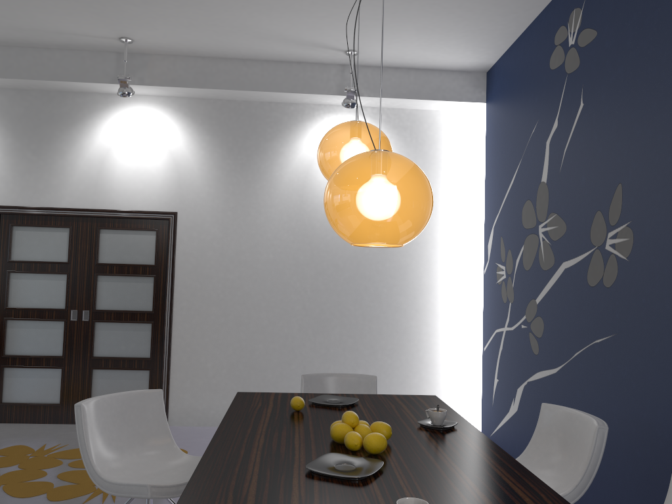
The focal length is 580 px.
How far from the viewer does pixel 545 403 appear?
308cm

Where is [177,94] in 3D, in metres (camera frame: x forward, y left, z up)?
(5.65, 1.54, 1.53)

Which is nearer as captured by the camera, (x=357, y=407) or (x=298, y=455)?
(x=298, y=455)

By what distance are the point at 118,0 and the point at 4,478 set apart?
3.54 meters

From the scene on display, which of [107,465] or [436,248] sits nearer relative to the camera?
[107,465]

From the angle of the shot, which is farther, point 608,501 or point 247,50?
point 247,50

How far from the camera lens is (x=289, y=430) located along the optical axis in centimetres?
244

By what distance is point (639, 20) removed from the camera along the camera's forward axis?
10.2 ft

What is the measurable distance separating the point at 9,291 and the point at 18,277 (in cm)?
16

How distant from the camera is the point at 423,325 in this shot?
5787mm

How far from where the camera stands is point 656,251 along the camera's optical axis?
2.89 meters

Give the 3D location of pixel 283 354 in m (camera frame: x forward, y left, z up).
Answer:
(5.68, 0.52, -1.00)

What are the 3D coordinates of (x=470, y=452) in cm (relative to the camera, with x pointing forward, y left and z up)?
(218, -51, -75)

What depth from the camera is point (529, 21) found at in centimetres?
457

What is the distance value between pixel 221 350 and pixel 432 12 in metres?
3.55

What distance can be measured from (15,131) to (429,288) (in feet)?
14.2

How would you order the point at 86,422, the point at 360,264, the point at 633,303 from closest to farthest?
the point at 86,422, the point at 633,303, the point at 360,264

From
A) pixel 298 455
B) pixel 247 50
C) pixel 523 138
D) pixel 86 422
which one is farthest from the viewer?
pixel 247 50

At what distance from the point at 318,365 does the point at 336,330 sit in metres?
0.39

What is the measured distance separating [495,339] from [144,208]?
3.53m

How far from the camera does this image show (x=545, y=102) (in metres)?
4.28

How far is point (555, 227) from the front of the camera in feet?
13.2

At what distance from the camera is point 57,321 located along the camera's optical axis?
5.59 meters
